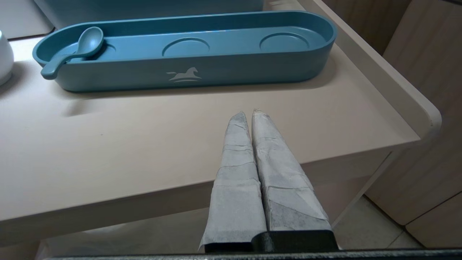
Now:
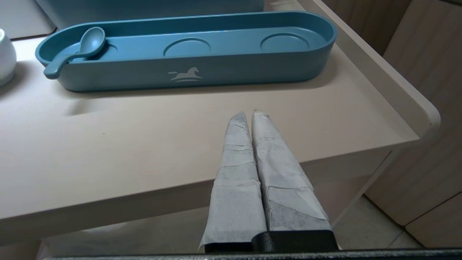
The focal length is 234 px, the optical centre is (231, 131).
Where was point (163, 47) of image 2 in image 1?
[162, 47]
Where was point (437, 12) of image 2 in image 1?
[437, 12]
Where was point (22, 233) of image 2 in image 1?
[20, 235]
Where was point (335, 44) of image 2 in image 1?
[335, 43]
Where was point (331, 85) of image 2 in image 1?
[331, 85]
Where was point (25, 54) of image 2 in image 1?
[22, 54]
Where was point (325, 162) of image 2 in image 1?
[324, 163]
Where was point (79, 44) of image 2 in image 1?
[77, 44]
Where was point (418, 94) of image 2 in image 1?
[419, 94]
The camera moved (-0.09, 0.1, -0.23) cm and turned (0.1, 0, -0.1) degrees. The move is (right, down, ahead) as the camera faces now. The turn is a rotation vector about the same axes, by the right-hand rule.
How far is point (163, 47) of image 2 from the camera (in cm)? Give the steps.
In image 1: (162, 47)
Lens distortion: small
Corrected for the turn = (162, 47) rotated by (-0.1, 0, 0.1) degrees = (162, 47)
Disparity in x = 162 − 163 = -1 px, too small to triangulate
Estimated depth ≈ 35.1 cm
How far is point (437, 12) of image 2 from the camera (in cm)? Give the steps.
In image 1: (437, 12)
Lens distortion: small
Corrected for the turn = (437, 12) rotated by (-0.1, 0, 0.1) degrees = (437, 13)
Disparity in y = 13 − 12 = 1 px, too small to triangulate
Estimated depth ≈ 55.0 cm
